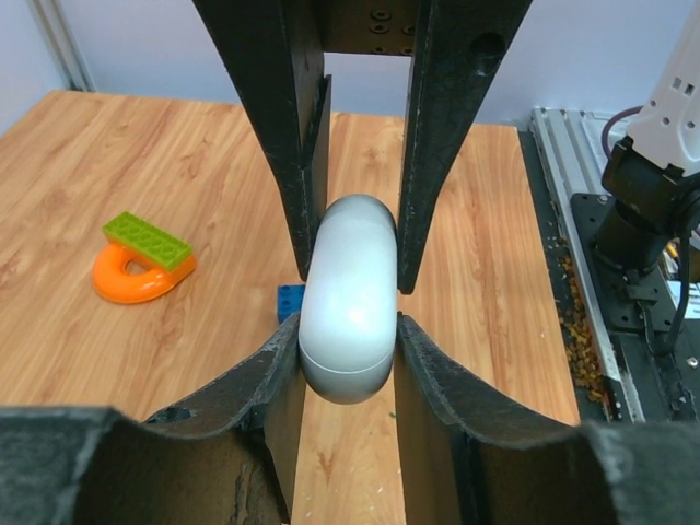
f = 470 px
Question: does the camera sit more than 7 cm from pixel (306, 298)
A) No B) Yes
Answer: B

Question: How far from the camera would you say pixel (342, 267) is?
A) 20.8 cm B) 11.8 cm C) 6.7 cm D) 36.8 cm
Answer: B

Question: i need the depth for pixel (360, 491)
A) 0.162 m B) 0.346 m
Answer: B

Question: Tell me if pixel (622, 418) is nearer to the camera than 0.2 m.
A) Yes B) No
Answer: B

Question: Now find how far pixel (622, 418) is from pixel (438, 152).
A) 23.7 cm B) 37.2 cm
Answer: B

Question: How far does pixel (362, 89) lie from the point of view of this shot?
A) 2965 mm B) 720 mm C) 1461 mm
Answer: B

